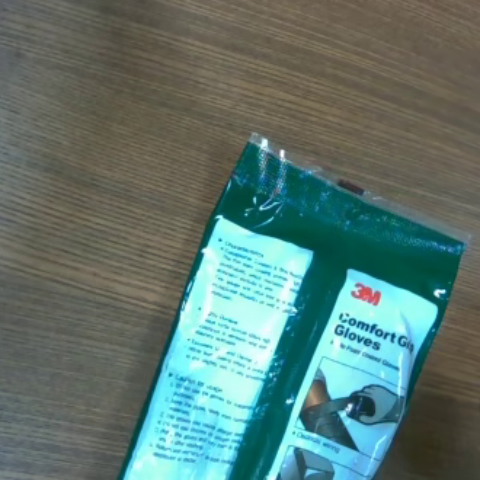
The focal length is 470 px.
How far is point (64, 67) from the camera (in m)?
0.233
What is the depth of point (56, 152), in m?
0.230
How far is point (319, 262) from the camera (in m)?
0.239
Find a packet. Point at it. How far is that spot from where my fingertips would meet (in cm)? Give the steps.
Where the fingertips would meet: pixel (231, 386), depth: about 9.5 cm
Packet: pixel (317, 291), depth: about 23.7 cm
Ahead = object depth - fingertip depth = 23.7 - 9.5 = 14.2 cm
Right of the fingertips: about 4.2 cm
Down from the fingertips: about 0.3 cm
Total distance = sqrt(ahead^2 + right^2 + down^2) = sqrt(14.2^2 + 4.2^2 + 0.3^2) = 14.8 cm
